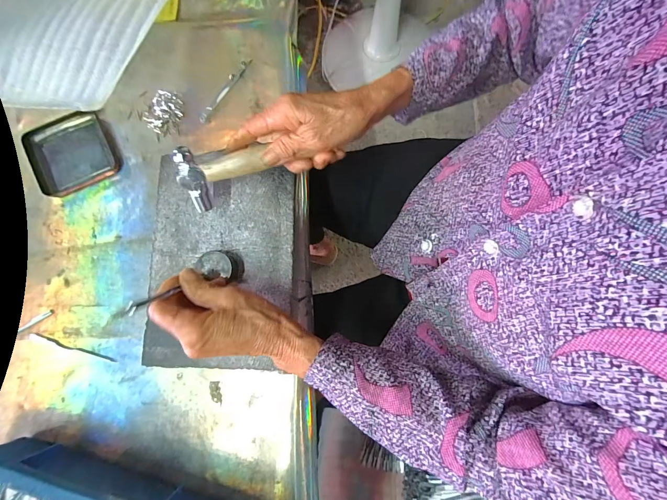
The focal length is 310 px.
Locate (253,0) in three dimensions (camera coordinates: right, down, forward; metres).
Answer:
(-0.121, -0.377, 0.464)

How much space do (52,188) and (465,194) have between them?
20.24 inches

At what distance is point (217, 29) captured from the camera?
457 mm

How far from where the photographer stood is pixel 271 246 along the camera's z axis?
1.084 feet

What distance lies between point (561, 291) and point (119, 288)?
0.45 meters

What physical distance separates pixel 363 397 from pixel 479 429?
8.9 centimetres

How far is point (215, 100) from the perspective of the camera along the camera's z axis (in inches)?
16.67

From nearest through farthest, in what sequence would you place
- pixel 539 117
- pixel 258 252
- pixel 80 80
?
1. pixel 539 117
2. pixel 258 252
3. pixel 80 80

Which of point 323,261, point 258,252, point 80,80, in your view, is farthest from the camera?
point 323,261

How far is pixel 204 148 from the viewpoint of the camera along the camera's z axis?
41.8 centimetres

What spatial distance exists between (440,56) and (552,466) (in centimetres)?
31.9

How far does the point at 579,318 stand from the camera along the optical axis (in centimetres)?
16.5

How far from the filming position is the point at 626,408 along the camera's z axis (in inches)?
5.95

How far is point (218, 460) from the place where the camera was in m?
0.35

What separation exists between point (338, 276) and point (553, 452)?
2.477 ft

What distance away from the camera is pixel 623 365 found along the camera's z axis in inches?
6.03

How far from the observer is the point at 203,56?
0.44m

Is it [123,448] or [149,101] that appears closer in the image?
[123,448]

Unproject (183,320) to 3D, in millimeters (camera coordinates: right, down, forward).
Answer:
(-115, 54, 237)

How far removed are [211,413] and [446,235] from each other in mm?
332

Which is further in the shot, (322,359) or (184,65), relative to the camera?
(184,65)

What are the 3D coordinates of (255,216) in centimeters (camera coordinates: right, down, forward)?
(-8.6, -3.6, 33.7)
